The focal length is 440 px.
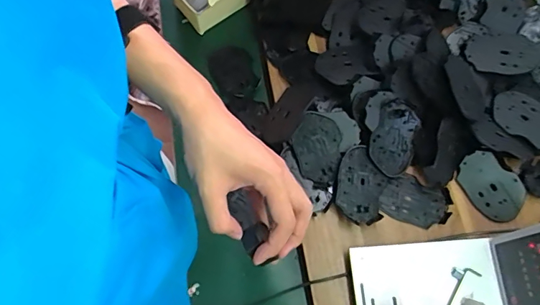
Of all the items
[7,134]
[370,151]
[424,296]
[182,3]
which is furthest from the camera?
[182,3]

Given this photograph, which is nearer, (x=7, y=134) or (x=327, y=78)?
(x=7, y=134)

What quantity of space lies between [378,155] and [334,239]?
0.480ft

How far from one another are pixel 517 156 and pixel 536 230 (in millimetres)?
194

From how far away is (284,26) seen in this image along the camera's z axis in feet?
2.496

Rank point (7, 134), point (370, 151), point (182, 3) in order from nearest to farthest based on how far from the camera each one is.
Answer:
point (7, 134)
point (370, 151)
point (182, 3)

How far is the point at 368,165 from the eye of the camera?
2.245ft

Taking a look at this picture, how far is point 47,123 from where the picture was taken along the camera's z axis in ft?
0.949

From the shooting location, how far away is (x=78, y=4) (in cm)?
30.6

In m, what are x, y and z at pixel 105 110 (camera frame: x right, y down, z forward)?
(-0.127, -0.032, 0.342)

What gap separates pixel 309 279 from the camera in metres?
0.648

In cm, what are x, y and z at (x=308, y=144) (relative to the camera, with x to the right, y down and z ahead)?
(6.1, -1.2, 70.3)

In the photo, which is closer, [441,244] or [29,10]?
[29,10]

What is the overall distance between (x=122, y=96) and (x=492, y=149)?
0.577m

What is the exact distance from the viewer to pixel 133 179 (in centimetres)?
41.3

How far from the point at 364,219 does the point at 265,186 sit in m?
0.331

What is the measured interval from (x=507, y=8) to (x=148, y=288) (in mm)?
775

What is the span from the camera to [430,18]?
77.3 cm

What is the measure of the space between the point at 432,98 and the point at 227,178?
0.449 meters

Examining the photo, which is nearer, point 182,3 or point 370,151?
point 370,151

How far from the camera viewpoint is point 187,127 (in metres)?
0.377

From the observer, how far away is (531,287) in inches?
22.00

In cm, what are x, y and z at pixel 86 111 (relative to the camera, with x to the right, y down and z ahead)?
(-13.4, -3.0, 32.3)
